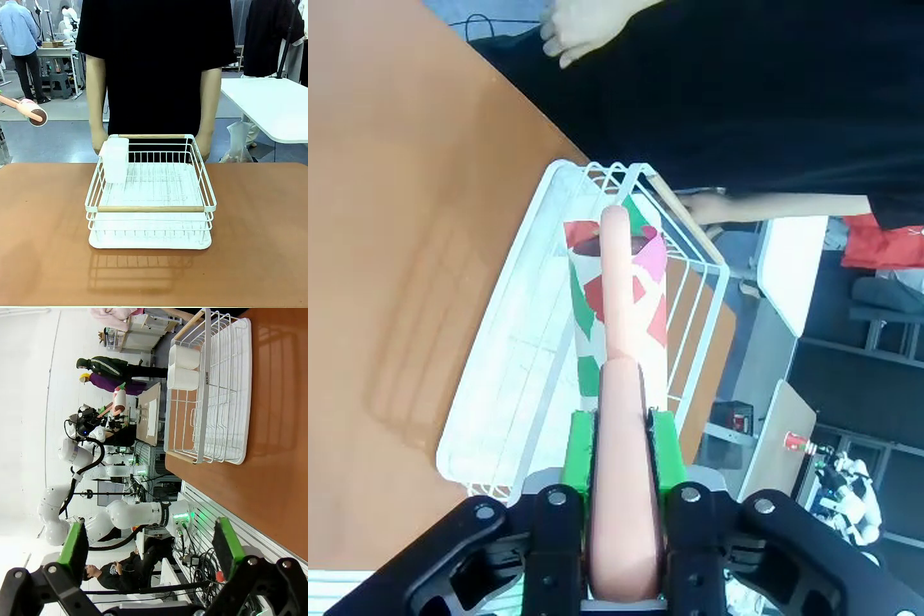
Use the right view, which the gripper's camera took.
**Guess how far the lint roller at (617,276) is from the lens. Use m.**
I'd say 0.198 m.

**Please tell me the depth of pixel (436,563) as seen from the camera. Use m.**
The depth is 0.081 m.

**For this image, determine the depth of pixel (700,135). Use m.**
Roughly 0.585 m from the viewpoint.

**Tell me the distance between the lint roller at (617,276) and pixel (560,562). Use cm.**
Just about 12.9 cm.

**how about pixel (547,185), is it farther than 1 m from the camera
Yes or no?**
No

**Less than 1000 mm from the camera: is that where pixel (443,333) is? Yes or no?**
Yes

